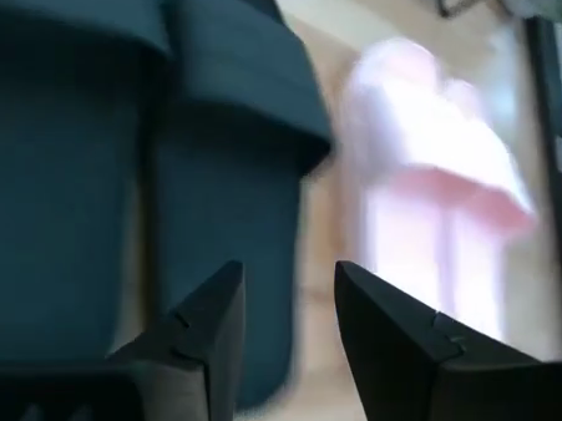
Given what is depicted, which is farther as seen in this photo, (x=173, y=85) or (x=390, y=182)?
(x=390, y=182)

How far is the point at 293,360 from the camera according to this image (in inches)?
8.20

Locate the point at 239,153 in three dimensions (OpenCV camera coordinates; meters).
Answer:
(-0.021, -0.028, 0.201)

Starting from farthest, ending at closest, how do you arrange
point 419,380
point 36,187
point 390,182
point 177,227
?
point 390,182
point 177,227
point 36,187
point 419,380

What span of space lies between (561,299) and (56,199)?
0.595 meters

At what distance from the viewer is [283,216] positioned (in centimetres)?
22.4

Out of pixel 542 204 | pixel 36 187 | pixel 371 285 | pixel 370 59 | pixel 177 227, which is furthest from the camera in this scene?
pixel 542 204

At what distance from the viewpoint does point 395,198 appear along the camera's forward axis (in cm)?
27.7

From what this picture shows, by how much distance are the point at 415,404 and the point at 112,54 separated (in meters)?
0.143

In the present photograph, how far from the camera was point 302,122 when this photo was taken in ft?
0.605

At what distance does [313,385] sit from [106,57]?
206 millimetres

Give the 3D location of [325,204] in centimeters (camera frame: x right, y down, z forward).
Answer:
(3.0, -0.4, 27.6)

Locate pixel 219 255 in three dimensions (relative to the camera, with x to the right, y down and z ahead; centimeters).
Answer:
(-3.0, 2.2, 19.4)

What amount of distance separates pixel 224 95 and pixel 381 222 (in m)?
0.150

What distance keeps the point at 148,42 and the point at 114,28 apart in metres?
0.013

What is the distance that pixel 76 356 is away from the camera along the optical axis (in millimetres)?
143

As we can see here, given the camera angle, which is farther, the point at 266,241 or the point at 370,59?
the point at 370,59

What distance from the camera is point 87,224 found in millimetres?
152

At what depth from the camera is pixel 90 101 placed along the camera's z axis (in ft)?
0.508

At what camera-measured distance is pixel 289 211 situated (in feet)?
0.747

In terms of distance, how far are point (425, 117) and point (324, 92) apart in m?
0.072

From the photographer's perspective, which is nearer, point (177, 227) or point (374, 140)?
point (177, 227)

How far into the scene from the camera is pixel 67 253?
146mm
